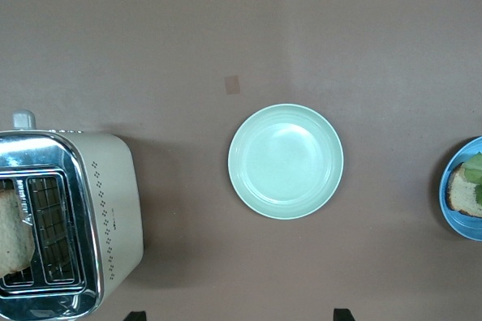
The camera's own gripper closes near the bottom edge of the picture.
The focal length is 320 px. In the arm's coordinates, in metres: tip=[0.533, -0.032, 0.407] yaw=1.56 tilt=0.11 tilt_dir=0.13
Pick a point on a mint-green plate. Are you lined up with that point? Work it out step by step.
Mint-green plate: pixel (286, 151)
Spot straight below the gripper: (252, 188)
Error right in the image ≈ 0.060 m
Error up in the image ≈ 0.063 m
Image right, in the arm's axes = (cos(yaw), sin(yaw)) = (cos(1.56), sin(1.56)) = (0.011, 1.000)
Image up, in the arm's axes = (-sin(yaw), cos(yaw)) = (-1.000, 0.011)
Move = error right × image right + error up × image up = 0.060 × (0.011, 1.000) + 0.063 × (-1.000, 0.011) = (-0.062, 0.061) m
New position = tip + move = (0.533, -0.032) + (-0.062, 0.061) = (0.471, 0.029) m
Length of the move = √((-0.062)² + 0.061²) = 0.087 m
Lined up (within 0.02 m)? 0.087 ≥ 0.02, so no
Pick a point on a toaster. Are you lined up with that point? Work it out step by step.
Toaster: pixel (73, 180)
Spot straight below the gripper: (252, 188)
Error right in the image ≈ -0.214 m
Error up in the image ≈ 0.045 m
Image right, in the arm's axes = (cos(yaw), sin(yaw)) = (cos(1.56), sin(1.56)) = (0.011, 1.000)
Image up, in the arm's axes = (-sin(yaw), cos(yaw)) = (-1.000, 0.011)
Move = error right × image right + error up × image up = -0.214 × (0.011, 1.000) + 0.045 × (-1.000, 0.011) = (-0.047, -0.214) m
New position = tip + move = (0.533, -0.032) + (-0.047, -0.214) = (0.486, -0.246) m
Length of the move = √((-0.047)² + (-0.214)²) = 0.219 m
Lined up (within 0.02 m)? 0.219 ≥ 0.02, so no
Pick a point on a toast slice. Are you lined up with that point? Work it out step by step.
Toast slice: pixel (17, 241)
Spot straight below the gripper: (252, 188)
Error right in the image ≈ -0.292 m
Error up in the image ≈ -0.028 m
Image right, in the arm's axes = (cos(yaw), sin(yaw)) = (cos(1.56), sin(1.56)) = (0.011, 1.000)
Image up, in the arm's axes = (-sin(yaw), cos(yaw)) = (-1.000, 0.011)
Move = error right × image right + error up × image up = -0.292 × (0.011, 1.000) + (-0.028) × (-1.000, 0.011) = (0.025, -0.292) m
New position = tip + move = (0.533, -0.032) + (0.025, -0.292) = (0.558, -0.324) m
Length of the move = √(0.025² + (-0.292)²) = 0.293 m
Lined up (within 0.02 m)? 0.293 ≥ 0.02, so no
